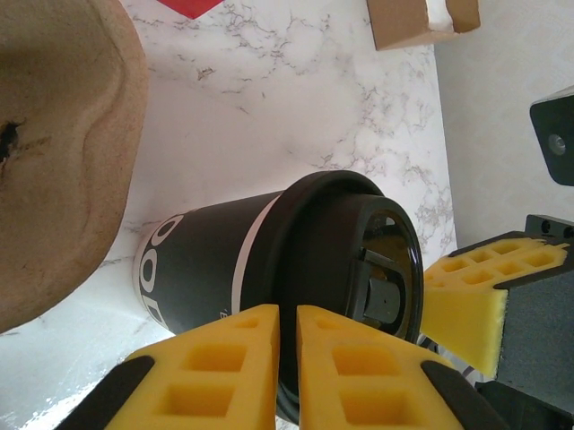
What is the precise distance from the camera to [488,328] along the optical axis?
12.5 cm

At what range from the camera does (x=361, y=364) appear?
7.2 cm

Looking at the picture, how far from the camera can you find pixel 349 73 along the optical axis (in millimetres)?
331

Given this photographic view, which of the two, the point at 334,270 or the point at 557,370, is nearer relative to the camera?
the point at 334,270

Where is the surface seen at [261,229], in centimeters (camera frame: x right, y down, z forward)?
(-0.7, 0.5, 10.6)

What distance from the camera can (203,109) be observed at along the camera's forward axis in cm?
21.0

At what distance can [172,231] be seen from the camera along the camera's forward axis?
0.155 meters

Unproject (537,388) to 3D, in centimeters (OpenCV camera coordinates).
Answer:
(9.2, 6.4, 12.7)

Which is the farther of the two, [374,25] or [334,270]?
[374,25]

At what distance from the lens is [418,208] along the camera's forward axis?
446 mm

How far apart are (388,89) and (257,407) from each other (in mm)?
396

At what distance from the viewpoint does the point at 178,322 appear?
0.460 ft

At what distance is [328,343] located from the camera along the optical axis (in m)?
0.070

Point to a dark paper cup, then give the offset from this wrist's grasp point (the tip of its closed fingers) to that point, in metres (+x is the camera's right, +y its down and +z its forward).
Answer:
(203, 270), offset (-0.030, -0.010, 0.027)

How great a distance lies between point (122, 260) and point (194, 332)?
0.117 meters

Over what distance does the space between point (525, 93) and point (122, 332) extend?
1.918 feet

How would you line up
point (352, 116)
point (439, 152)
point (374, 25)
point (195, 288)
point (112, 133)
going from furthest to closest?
point (439, 152) > point (374, 25) > point (352, 116) > point (195, 288) > point (112, 133)

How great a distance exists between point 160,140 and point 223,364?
0.148m
